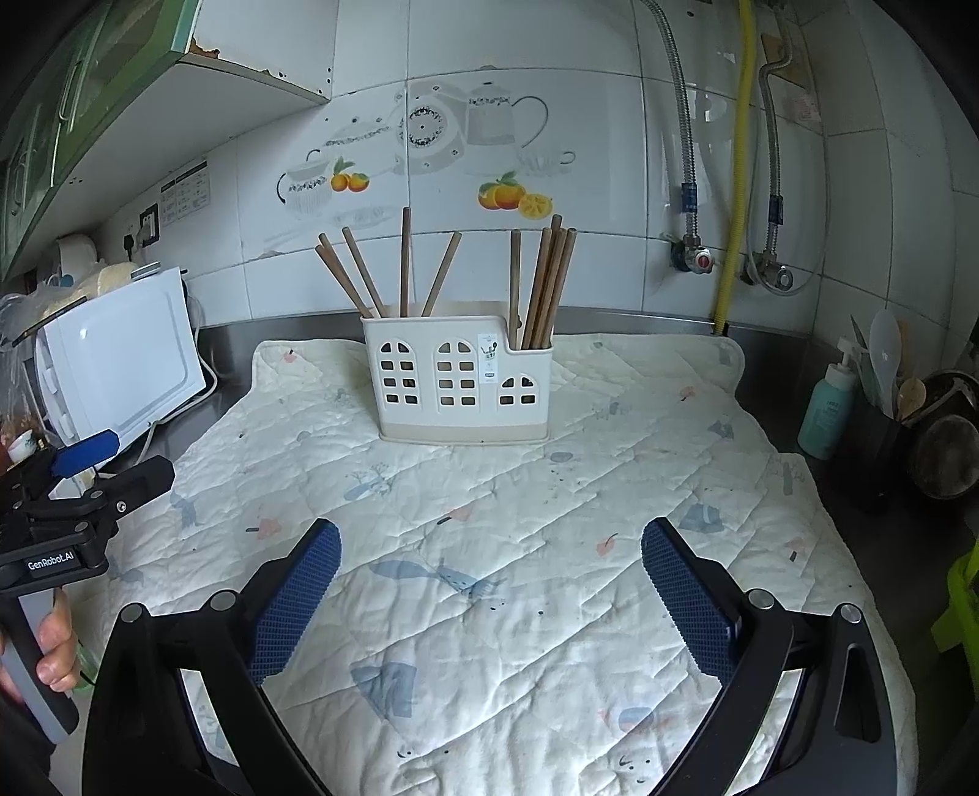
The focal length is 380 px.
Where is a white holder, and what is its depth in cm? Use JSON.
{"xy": [450, 382], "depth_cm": 37.9}
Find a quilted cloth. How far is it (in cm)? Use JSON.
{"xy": [491, 639], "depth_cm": 20.9}
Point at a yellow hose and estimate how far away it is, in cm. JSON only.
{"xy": [729, 258], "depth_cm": 41.9}
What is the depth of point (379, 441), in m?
0.416
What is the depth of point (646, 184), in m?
0.407
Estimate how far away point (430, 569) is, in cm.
26.1
